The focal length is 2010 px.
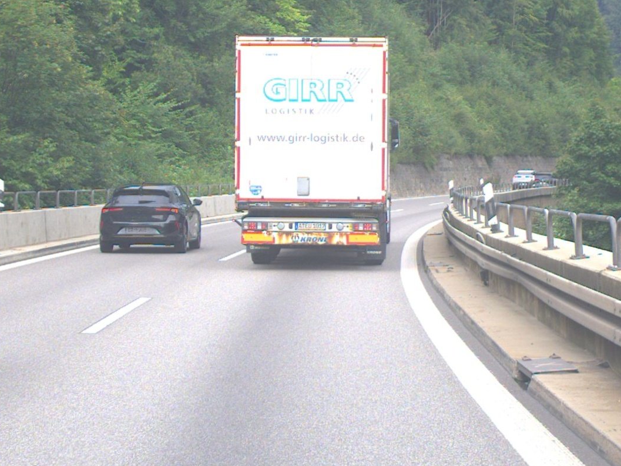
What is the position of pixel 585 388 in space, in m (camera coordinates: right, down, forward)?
(1.91, 1.07, 14.00)

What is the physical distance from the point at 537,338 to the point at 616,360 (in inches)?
97.5

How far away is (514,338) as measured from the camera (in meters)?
18.3

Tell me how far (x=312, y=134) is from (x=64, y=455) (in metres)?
22.0

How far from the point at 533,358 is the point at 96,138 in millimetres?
45046

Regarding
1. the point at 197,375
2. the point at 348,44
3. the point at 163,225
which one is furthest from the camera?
the point at 163,225

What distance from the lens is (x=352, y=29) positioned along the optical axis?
32.9 m

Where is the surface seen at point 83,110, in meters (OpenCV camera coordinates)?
(-6.51, -3.51, 57.70)

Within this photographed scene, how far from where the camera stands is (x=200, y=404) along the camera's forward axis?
13.9 m

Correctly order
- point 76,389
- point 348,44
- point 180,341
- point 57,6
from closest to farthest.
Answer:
point 76,389 → point 180,341 → point 348,44 → point 57,6

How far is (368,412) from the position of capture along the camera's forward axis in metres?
13.4

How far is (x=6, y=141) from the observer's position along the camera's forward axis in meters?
54.6

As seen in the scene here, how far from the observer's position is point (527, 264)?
74.5 feet

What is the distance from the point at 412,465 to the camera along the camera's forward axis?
429 inches

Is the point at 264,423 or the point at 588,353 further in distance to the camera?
the point at 588,353

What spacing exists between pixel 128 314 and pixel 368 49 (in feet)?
37.7

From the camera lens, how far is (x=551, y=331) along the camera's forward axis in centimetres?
1880

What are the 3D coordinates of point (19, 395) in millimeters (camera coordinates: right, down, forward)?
(-2068, 1148, 14261)

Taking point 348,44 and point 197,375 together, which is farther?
point 348,44

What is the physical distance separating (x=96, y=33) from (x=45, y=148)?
22.4 feet

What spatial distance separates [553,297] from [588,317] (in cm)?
432

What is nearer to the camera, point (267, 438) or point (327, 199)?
point (267, 438)

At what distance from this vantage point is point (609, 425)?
11.8m
